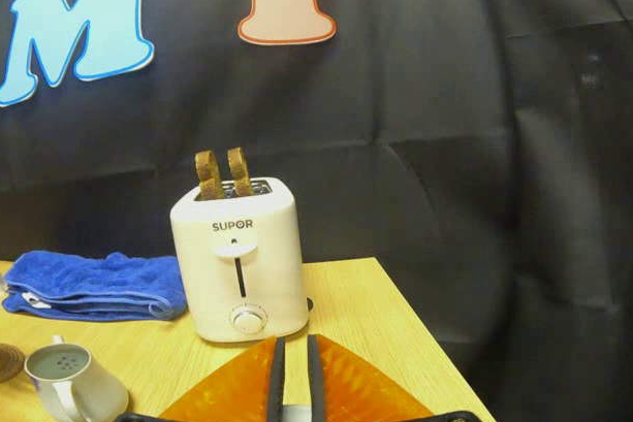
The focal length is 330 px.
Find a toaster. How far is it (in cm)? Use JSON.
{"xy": [236, 230], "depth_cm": 28.7}
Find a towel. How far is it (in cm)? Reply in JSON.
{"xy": [67, 287], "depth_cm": 37.6}
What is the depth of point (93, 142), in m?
0.473
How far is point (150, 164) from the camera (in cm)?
49.3
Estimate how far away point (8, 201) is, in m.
0.474
